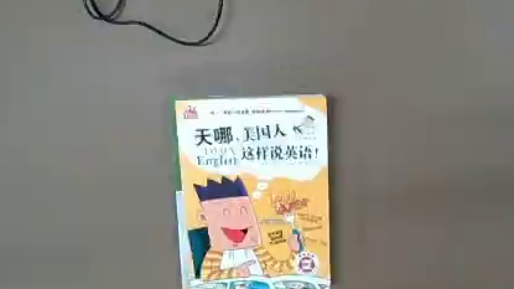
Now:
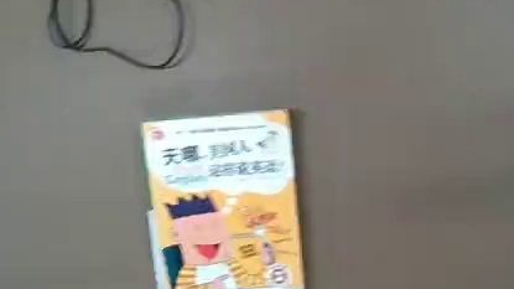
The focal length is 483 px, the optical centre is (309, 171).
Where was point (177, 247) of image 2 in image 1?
[204, 230]
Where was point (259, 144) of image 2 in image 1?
[294, 129]
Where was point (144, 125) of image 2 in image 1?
[176, 104]
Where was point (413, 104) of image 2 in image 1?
[454, 96]
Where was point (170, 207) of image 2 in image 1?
[199, 189]
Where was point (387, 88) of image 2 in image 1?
[428, 78]
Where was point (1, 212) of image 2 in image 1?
[25, 185]
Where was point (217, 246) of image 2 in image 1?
[245, 231]
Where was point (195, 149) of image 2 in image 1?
[228, 130]
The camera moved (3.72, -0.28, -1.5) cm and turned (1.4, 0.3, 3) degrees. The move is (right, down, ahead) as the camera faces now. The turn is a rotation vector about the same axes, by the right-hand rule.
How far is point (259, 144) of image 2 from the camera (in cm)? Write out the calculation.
In image 1: (294, 129)
Lens distortion: small
Without the rotation = (294, 129) rotated by (-1.4, -0.3, -3) degrees = (290, 142)
Parallax in x = 290 - 259 = 31 px
Pixels from centre = 290 - 309 = -19 px
Depth = (focal length * move right - pixels from centre * move ahead) / parallax = (483 * 3.72 - (-19) * (-1.5)) / 31 = (1796.76 - 28.5) / 31 = 1768.26 / 31 = 57.0 cm
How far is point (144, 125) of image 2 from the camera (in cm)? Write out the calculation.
In image 1: (176, 104)
Lens distortion: small
Without the rotation = (176, 104) rotated by (-1.4, -0.3, -3) degrees = (171, 123)
Parallax in x = 171 - 144 = 27 px
Pixels from centre = 171 - 309 = -138 px
Depth = (focal length * move right - pixels from centre * move ahead) / parallax = (483 * 3.72 - (-138) * (-1.5)) / 27 = (1796.76 - 207) / 27 = 1589.76 / 27 = 58.9 cm
